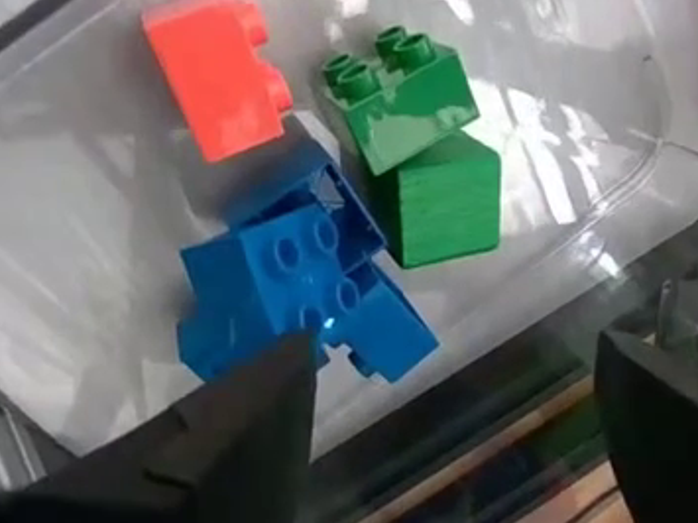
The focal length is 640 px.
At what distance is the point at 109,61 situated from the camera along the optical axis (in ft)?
0.528

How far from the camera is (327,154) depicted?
16.9 centimetres

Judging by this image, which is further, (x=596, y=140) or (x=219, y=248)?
(x=596, y=140)

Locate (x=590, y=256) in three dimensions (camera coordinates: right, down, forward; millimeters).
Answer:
(91, -2, 234)

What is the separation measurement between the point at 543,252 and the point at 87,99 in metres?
0.154

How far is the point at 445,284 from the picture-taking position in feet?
0.723

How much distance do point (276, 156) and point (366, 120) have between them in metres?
0.035

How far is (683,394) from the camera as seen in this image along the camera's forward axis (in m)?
0.078

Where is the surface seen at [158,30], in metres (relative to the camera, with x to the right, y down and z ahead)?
(-0.039, -0.047, 0.132)

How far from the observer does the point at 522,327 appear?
0.788 feet

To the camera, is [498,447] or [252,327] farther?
[498,447]

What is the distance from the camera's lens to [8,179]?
16.7cm

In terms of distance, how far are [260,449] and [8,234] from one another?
5.04 inches

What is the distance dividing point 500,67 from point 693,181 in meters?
0.099

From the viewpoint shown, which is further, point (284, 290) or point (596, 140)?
point (596, 140)

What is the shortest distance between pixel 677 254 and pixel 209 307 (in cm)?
17.9

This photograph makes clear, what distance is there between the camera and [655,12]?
19.7 centimetres

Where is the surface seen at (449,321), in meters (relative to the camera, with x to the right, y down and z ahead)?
(0.036, 0.021, 0.228)

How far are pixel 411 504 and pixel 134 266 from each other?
0.139 metres

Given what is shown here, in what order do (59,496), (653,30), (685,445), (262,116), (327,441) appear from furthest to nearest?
1. (327,441)
2. (653,30)
3. (262,116)
4. (685,445)
5. (59,496)

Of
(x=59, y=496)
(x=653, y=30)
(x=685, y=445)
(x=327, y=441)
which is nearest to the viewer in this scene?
(x=59, y=496)

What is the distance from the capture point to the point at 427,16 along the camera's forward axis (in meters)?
0.178

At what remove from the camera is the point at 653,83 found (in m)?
0.209
